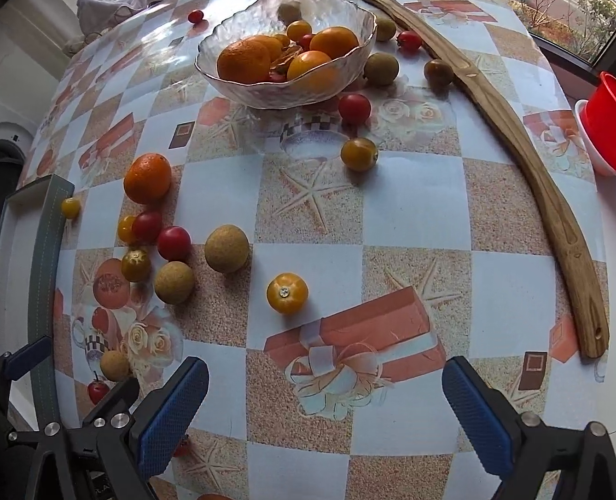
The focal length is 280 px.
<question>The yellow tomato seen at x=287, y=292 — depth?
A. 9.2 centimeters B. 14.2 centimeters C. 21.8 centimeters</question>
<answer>B</answer>
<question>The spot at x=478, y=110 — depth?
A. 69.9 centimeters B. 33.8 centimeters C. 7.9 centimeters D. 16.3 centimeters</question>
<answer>D</answer>
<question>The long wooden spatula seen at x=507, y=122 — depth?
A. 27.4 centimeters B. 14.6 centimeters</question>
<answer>B</answer>
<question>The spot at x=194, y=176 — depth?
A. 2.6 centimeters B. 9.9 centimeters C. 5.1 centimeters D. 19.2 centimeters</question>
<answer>D</answer>
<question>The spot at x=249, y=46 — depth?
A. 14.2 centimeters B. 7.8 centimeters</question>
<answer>A</answer>
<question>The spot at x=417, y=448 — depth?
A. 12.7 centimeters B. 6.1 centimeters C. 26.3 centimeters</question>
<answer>A</answer>
